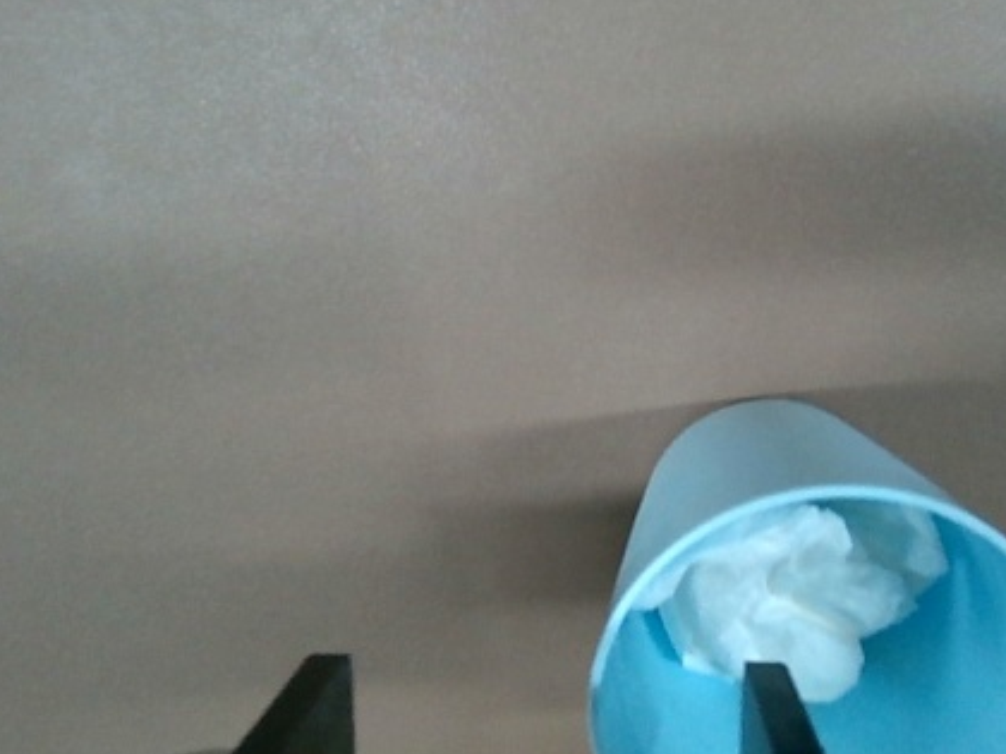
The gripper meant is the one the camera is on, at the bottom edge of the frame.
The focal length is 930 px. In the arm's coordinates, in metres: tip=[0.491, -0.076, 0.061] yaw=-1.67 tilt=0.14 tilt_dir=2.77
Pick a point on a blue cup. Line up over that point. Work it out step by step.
Blue cup: pixel (961, 704)
Where the gripper would land: (573, 565)
Offset right in the image ~ 0.076 m
Offset up in the image ~ 0.000 m
Image right, in the arm's axes = (cos(yaw), sin(yaw)) = (cos(-1.67), sin(-1.67)) = (-0.099, -0.995)
Image up, in the arm's axes = (-sin(yaw), cos(yaw)) = (0.995, -0.099)
Move = offset right * image right + offset up * image up = 0.076 * (-0.099, -0.995) + 0.000 * (0.995, -0.099) = (-0.008, -0.076) m
New position = tip + move = (0.491, -0.076) + (-0.008, -0.076) = (0.483, -0.152) m
Distance to move = sqrt((-0.008)**2 + (-0.076)**2) = 0.076 m
Lined up before moving (within 0.02 m)? 0.076 >= 0.02, so no
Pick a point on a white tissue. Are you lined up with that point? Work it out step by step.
White tissue: pixel (801, 585)
Where the gripper would land: (573, 565)
Offset right in the image ~ 0.049 m
Offset up in the image ~ 0.016 m (as if seen from straight overhead; perspective puts the point's pixel below the landing spot)
Image right, in the arm's axes = (cos(yaw), sin(yaw)) = (cos(-1.67), sin(-1.67)) = (-0.099, -0.995)
Image up, in the arm's axes = (-sin(yaw), cos(yaw)) = (0.995, -0.099)
Move = offset right * image right + offset up * image up = 0.049 * (-0.099, -0.995) + 0.016 * (0.995, -0.099) = (0.011, -0.050) m
New position = tip + move = (0.491, -0.076) + (0.011, -0.050) = (0.502, -0.126) m
Distance to move = sqrt(0.011**2 + (-0.050)**2) = 0.051 m
Lined up (within 0.02 m)? 0.051 >= 0.02, so no
